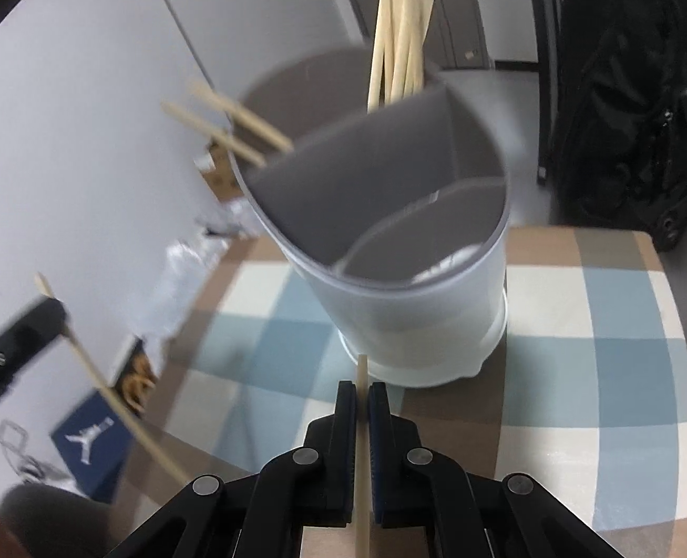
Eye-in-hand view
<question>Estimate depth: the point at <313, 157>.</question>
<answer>Roughly 14.0 centimeters.</answer>
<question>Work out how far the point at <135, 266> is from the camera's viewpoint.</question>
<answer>It's 88.0 centimeters away.</answer>
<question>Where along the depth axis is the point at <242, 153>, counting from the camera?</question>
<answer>Estimated at 13.4 centimeters.</answer>
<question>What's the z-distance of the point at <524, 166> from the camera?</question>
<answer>The depth is 93.6 centimeters.</answer>
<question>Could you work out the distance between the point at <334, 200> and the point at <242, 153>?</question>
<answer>~5.0 centimeters</answer>
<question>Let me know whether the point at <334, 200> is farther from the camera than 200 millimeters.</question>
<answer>no</answer>
